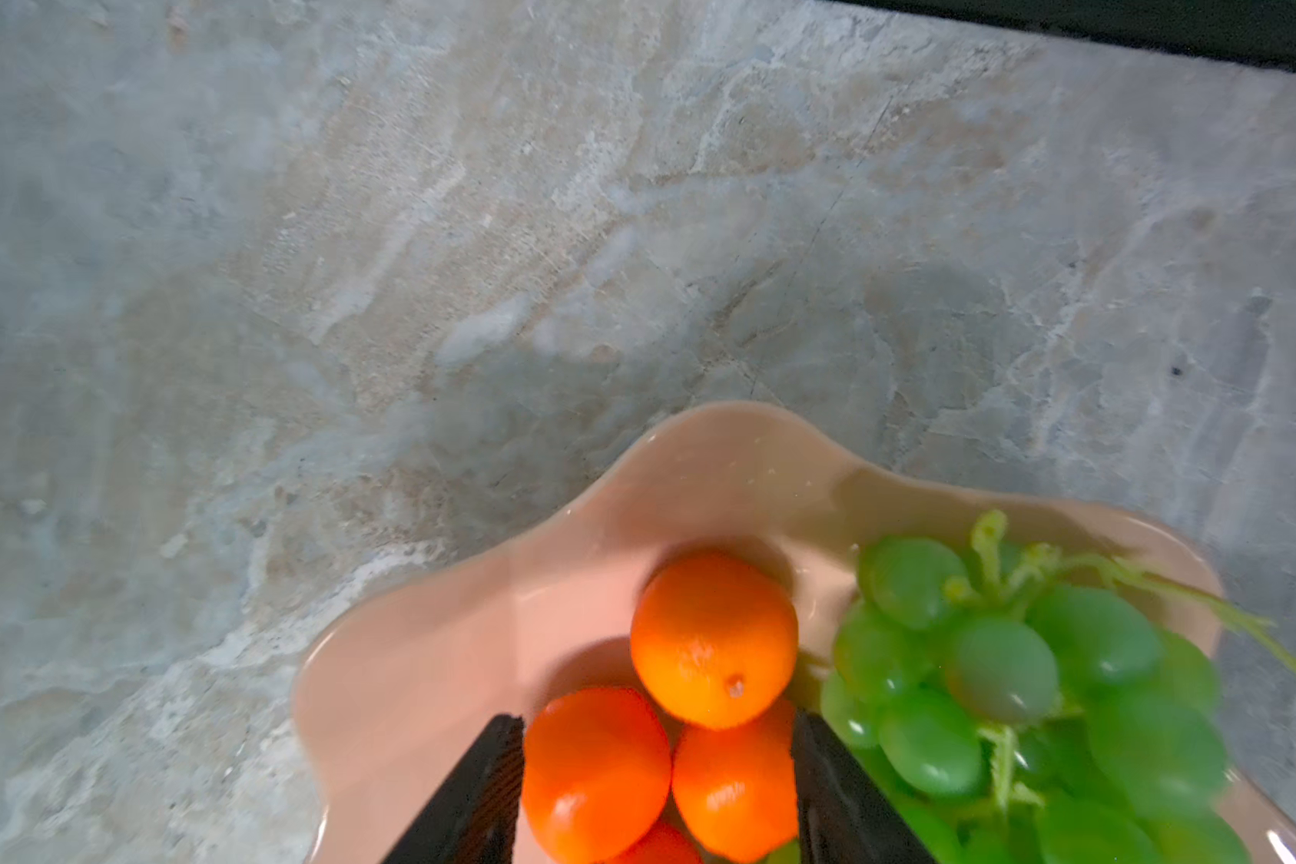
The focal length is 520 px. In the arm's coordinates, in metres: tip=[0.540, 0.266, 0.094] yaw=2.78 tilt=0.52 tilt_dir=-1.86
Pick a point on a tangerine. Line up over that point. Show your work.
Tangerine: pixel (716, 638)
Spot straight below the gripper: (652, 672)
Gap right in the image: about 0.016 m
Gap up in the image: about 0.009 m
Image right, in the arm's axes = (cos(yaw), sin(yaw)) = (cos(2.78), sin(2.78)) = (-0.935, 0.354)
Image up, in the arm's axes = (-sin(yaw), cos(yaw)) = (-0.354, -0.935)
Move = gap right * image right + gap up * image up = 0.016 * (-0.935, 0.354) + 0.009 * (-0.354, -0.935) = (-0.018, -0.003) m
New position = tip + move = (0.540, 0.266) + (-0.018, -0.003) = (0.522, 0.263) m
Distance to move = sqrt((-0.018)^2 + (-0.003)^2) = 0.018 m
Lined up before moving (within 0.02 m)? 0.018 < 0.02, so yes
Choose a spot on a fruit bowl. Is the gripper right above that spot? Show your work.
Fruit bowl: pixel (501, 632)
Spot straight below the gripper: (652, 672)
Gap right in the image: about -0.039 m
Gap up in the image: about 0.009 m
Image right, in the arm's axes = (cos(yaw), sin(yaw)) = (cos(2.78), sin(2.78)) = (-0.935, 0.354)
Image up, in the arm's axes = (-sin(yaw), cos(yaw)) = (-0.354, -0.935)
Move = gap right * image right + gap up * image up = -0.039 * (-0.935, 0.354) + 0.009 * (-0.354, -0.935) = (0.033, -0.022) m
New position = tip + move = (0.540, 0.266) + (0.033, -0.022) = (0.573, 0.244) m
Distance to move = sqrt(0.033^2 + (-0.022)^2) = 0.040 m
Lined up (within 0.02 m)? 0.040 >= 0.02, so no
